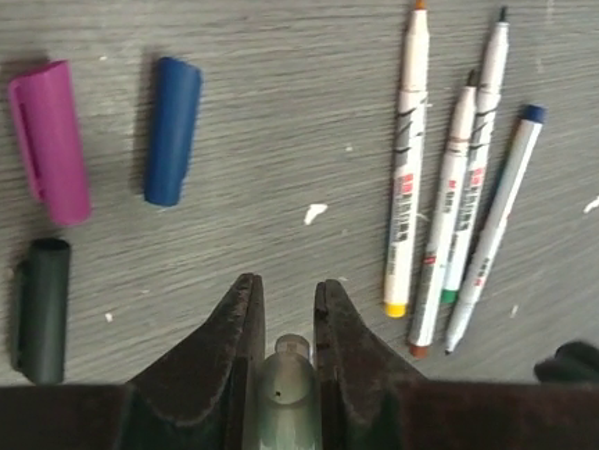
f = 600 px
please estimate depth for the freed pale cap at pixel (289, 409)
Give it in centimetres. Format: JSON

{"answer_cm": 11.0}

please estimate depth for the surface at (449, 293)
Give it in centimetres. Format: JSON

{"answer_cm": 28.6}

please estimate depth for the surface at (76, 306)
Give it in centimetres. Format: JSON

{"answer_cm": 17.7}

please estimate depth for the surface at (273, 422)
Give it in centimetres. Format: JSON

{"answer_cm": 11.1}

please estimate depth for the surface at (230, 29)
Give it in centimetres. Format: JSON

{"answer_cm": 17.8}

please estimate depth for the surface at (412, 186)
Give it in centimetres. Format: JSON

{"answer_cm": 23.9}

